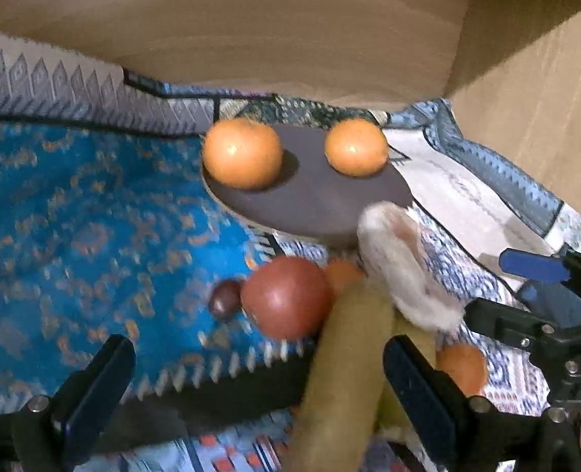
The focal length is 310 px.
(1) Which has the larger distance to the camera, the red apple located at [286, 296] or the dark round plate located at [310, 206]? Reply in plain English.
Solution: Of the red apple located at [286, 296] and the dark round plate located at [310, 206], the camera is farther from the dark round plate.
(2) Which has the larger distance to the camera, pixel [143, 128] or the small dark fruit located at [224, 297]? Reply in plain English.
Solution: Of pixel [143, 128] and the small dark fruit located at [224, 297], the camera is farther from pixel [143, 128].
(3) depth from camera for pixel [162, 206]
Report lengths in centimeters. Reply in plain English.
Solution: From the lens, pixel [162, 206] is about 23.4 cm away.
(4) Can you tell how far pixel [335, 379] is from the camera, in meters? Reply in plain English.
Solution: Measured from the camera, pixel [335, 379] is 0.122 m away.
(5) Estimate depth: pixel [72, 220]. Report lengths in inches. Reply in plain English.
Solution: Relative to the camera, pixel [72, 220] sits at a depth of 8.1 in.
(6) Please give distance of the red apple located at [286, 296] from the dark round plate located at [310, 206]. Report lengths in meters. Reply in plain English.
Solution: Between the red apple located at [286, 296] and the dark round plate located at [310, 206], the distance is 0.125 m.
